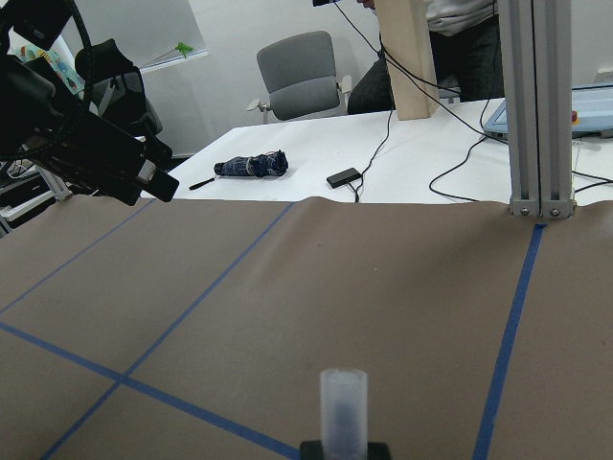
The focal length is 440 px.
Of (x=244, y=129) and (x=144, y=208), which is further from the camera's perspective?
(x=244, y=129)

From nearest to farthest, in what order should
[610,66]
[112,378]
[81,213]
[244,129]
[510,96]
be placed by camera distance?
[510,96] → [112,378] → [81,213] → [244,129] → [610,66]

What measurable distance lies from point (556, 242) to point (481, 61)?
3.234ft

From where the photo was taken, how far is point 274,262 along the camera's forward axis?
647 mm

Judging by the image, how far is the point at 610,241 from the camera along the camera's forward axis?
475mm

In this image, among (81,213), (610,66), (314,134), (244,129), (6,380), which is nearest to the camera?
(6,380)

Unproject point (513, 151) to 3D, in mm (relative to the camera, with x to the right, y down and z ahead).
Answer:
(241, -89, 514)

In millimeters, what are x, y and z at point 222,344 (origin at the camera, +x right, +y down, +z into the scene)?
(-101, 139, 530)

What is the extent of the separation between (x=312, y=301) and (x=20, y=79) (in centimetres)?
37.0

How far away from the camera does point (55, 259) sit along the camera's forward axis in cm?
90.3

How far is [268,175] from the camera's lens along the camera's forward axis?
47.60 inches

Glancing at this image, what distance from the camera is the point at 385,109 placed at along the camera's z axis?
1429 mm

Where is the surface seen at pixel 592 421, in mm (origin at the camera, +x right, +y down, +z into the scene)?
(215, 145, 330)

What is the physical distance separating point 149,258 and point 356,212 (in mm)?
373

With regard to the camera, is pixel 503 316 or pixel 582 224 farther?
pixel 582 224

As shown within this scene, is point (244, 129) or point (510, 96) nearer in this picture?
point (510, 96)

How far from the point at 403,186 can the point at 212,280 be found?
0.478m

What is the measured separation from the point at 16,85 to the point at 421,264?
17.44 inches

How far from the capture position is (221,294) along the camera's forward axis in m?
0.618

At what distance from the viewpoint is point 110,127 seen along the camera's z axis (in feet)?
1.156

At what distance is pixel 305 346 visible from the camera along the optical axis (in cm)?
48.6

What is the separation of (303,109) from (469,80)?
1333mm

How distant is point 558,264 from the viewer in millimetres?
471
